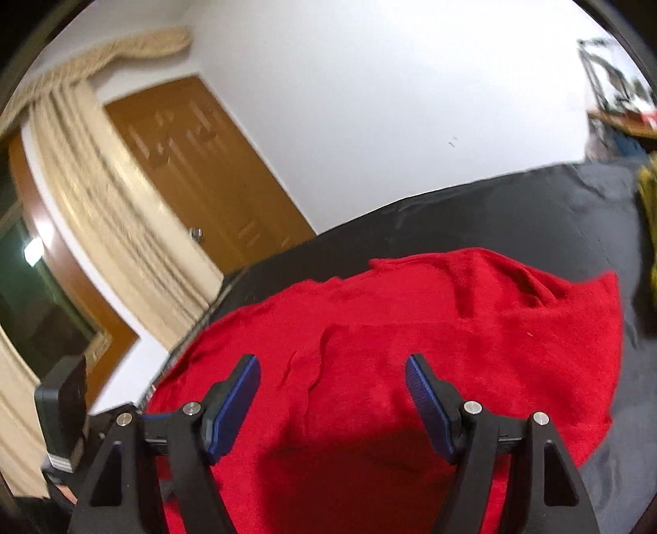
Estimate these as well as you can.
camera range to the surface at <299, 237> ... 2.04 meters
the surface at <408, 148> depth beyond the surface at <536, 254> ... 1.14 meters
the surface at <536, 254> → the surface at <408, 148> length ... 1.43 meters
depth reading for the surface at <331, 183> ... 1.78 meters
the surface at <236, 111> depth ... 1.63 meters
camera range to the surface at <450, 180> ... 1.32 meters
the surface at <138, 181> distance to camera ... 0.89 meters
